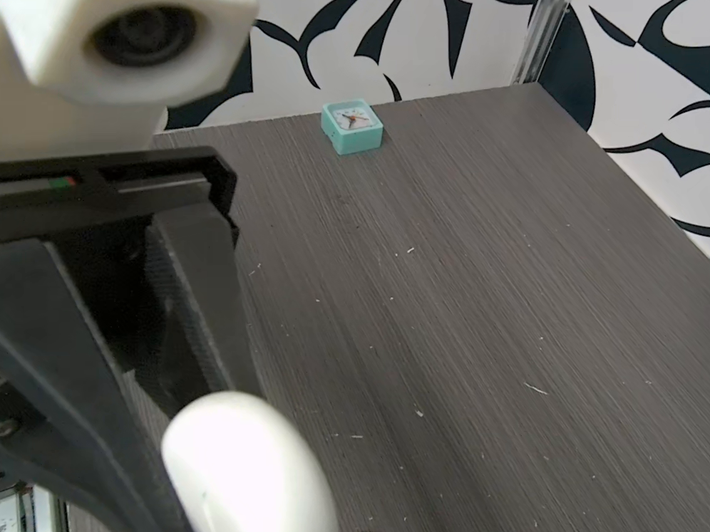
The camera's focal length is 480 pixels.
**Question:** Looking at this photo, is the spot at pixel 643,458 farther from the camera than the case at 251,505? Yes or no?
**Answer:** Yes

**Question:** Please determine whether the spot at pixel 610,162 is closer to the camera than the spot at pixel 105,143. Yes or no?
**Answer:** No

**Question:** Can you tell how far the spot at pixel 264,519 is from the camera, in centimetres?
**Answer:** ~9.5 cm

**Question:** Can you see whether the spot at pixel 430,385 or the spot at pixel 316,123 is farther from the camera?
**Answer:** The spot at pixel 316,123

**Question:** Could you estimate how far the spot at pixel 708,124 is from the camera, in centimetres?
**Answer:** ~57.7 cm

